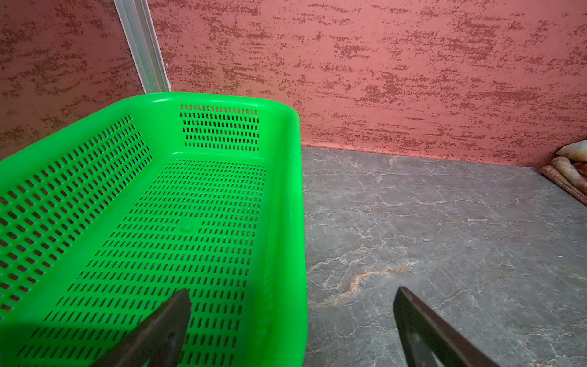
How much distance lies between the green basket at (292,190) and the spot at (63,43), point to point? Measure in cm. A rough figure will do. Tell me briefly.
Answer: 34 centimetres
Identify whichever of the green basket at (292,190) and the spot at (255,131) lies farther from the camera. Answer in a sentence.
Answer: The spot at (255,131) is more distant.
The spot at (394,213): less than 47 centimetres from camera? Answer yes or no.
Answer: Yes.
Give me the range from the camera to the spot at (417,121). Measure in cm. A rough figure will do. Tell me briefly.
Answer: 42 centimetres or so.
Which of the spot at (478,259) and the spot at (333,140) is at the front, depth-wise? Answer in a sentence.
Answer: The spot at (478,259) is closer to the camera.
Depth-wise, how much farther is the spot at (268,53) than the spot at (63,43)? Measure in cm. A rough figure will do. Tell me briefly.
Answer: Close to 12 centimetres.
